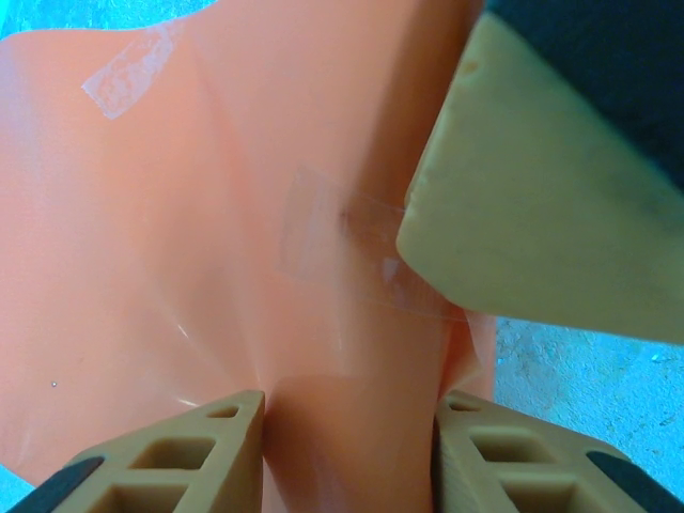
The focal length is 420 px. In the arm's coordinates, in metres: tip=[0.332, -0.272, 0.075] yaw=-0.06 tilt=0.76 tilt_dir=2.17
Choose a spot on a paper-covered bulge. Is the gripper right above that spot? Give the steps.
Paper-covered bulge: at (207, 168)
Where the gripper would land: (341, 405)
Error right in the picture ≈ -0.035 m
Error up in the picture ≈ 0.058 m
Picture right, in the arm's axes = (cos(yaw), sin(yaw)) = (cos(-0.06), sin(-0.06)) = (0.998, -0.060)
Picture up, in the arm's axes = (-sin(yaw), cos(yaw)) = (0.060, 0.998)
Move = error right · picture right + error up · picture up = -0.035 · (0.998, -0.060) + 0.058 · (0.060, 0.998) = (-0.031, 0.060) m
New position = tip + move = (0.332, -0.272) + (-0.031, 0.060) = (0.301, -0.212) m
Length of the move = √((-0.031)² + 0.060²) = 0.068 m
Lined up (within 0.02 m)? 0.068 ≥ 0.02, so no
